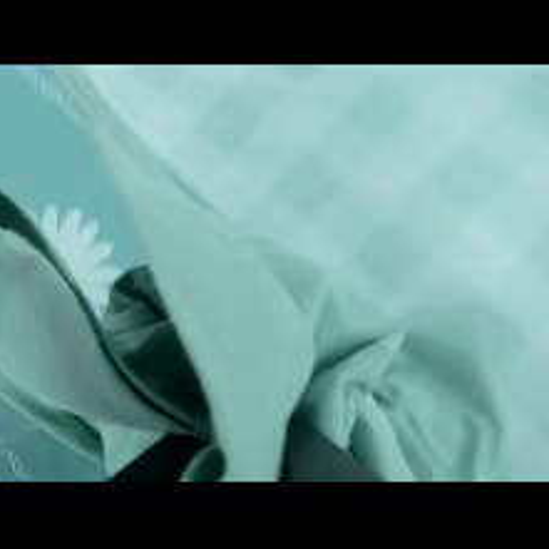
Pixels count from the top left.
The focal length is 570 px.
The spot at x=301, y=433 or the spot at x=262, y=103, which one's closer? the spot at x=301, y=433
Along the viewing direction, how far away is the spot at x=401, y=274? 37.2 centimeters
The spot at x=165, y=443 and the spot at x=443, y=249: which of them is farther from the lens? the spot at x=443, y=249
